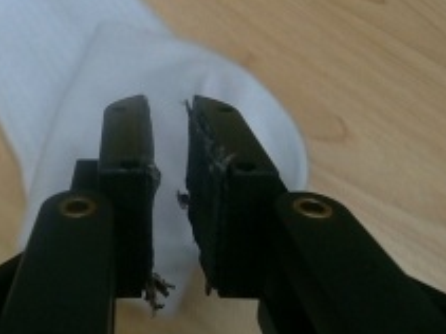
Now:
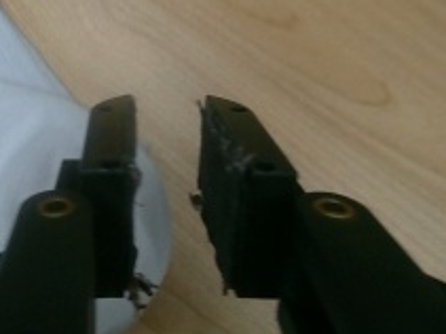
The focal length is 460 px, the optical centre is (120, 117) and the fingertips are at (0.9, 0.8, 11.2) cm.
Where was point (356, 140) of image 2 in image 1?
[316, 176]
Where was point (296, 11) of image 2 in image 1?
[252, 50]
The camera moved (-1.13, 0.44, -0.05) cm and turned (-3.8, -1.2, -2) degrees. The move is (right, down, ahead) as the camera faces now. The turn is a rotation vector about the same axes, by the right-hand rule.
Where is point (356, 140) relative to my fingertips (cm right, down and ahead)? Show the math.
Match in image 1: (316, 176)
Lens distortion: small
Corrected for the turn = (316, 176) rotated by (3.8, 1.2, 2) degrees = (324, 153)
Shift in x = 324 - 356 = -32 px
Pixels from centre = 324 - 120 = 204 px
Depth = (focal length · move right - pixels from centre · move ahead) / shift = (460 · (-1.13) - 204 · (-0.05)) / (-32) = (-519.8 - (-10.2)) / (-32) = -509.6 / (-32) = 15.9 cm
Right of the camera = (x - centre x) · depth / focal length = (356 - 120) · 15.9 / 460 = 8.2 cm
Down from the camera = (y - centre y) · depth / focal length = (140 - 117) · 15.9 / 460 = 0.8 cm
Offset = (right, down, depth) - fingertips = (8.2, 0.8, 15.9) - (0.9, 0.8, 11.2) = (7.3, 0.0, 4.7) cm
Would the fingertips close on that exact spot? no
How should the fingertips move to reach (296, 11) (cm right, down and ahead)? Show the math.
Match in image 1: (252, 50)
Lens distortion: small
Corrected for the turn = (252, 50) rotated by (3.8, 1.2, 2) degrees = (267, 23)
Shift in x = 267 - 296 = -29 px
Pixels from centre = 267 - 120 = 147 px
Depth = (focal length · move right - pixels from centre · move ahead) / shift = (460 · (-1.13) - 147 · (-0.05)) / (-29) = (-519.8 - (-7.35)) / (-29) = -512.45 / (-29) = 17.7 cm
Right of the camera = (x - centre x) · depth / focal length = (296 - 120) · 17.7 / 460 = 6.8 cm
Down from the camera = (y - centre y) · depth / focal length = (11 - 117) · 17.7 / 460 = -4.1 cm
Offset = (right, down, depth) - fingertips = (6.8, -4.1, 17.7) - (0.9, 0.8, 11.2) = (5.9, -4.9, 6.5) cm
Would the fingertips close on that exact spot? no
